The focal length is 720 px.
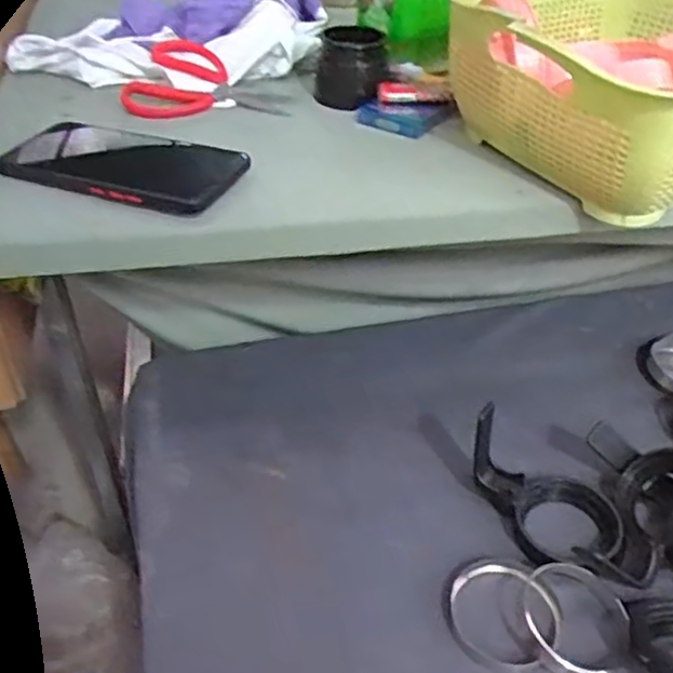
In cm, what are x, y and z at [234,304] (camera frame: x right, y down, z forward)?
(-9.8, -3.1, 70.2)

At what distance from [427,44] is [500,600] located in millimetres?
493

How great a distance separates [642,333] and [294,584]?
16.04 inches

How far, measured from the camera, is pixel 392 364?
624mm

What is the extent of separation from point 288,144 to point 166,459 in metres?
0.27

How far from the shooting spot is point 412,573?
50.5cm

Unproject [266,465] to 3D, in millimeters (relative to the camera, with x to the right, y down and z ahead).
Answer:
(-55, 100, 567)

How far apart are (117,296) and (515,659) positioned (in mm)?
432

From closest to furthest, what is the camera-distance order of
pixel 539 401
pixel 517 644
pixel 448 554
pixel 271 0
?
pixel 517 644, pixel 448 554, pixel 539 401, pixel 271 0

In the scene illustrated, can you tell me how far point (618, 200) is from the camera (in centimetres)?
48.0

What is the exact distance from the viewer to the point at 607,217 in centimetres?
50.1

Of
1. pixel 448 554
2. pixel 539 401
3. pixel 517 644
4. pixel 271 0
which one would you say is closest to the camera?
pixel 517 644

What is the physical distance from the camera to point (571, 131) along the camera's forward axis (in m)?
0.47

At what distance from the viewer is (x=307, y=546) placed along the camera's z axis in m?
0.53

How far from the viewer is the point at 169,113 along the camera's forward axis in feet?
2.04

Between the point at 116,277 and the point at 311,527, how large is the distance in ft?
0.91

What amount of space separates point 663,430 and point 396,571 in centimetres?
27.5

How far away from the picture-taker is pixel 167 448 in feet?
1.87

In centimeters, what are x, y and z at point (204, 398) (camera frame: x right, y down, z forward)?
(-11.4, 5.3, 62.6)

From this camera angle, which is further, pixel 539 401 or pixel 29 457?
pixel 29 457

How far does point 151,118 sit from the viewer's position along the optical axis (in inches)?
24.08

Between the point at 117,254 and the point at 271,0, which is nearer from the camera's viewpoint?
the point at 117,254

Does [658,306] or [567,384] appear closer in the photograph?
[567,384]
